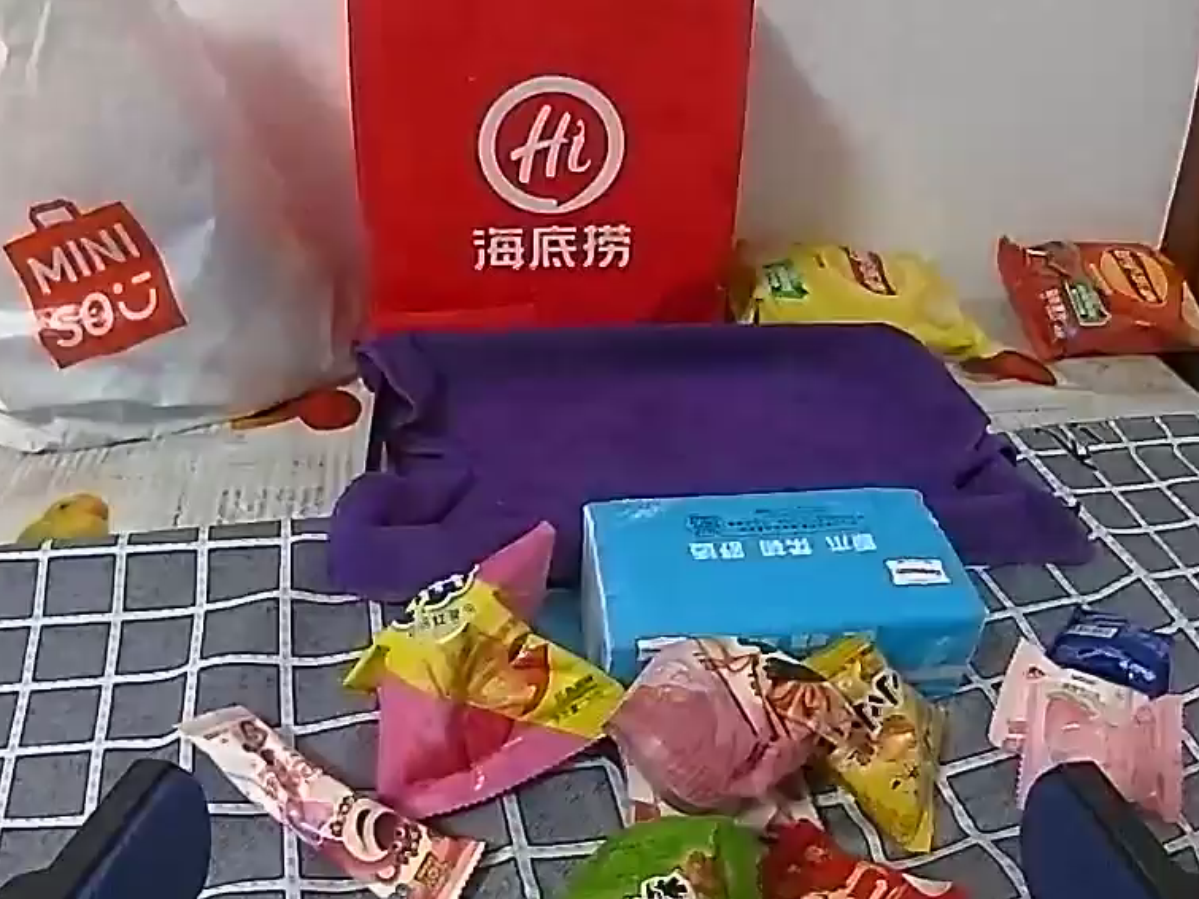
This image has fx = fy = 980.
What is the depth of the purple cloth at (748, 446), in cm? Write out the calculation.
Physical size: about 33.6 cm
Edge pixels: (379, 468), (991, 432)
Apparent size = sqrt((991 - 379)^2 + (468 - 432)^2) = 613 px
Distance = focal length * physical size / apparent size = 980 * 33.6 / 613 = 53.7 cm
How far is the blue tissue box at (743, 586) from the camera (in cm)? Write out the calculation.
Physical size: about 16.0 cm
Edge pixels: (581, 582), (977, 592)
Apparent size = sqrt((977 - 581)^2 + (592 - 582)^2) = 396 px
Distance = focal length * physical size / apparent size = 980 * 16.0 / 396 = 39.6 cm
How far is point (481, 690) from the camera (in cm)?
35.1
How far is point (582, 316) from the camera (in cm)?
60.4
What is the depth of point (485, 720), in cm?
35.3
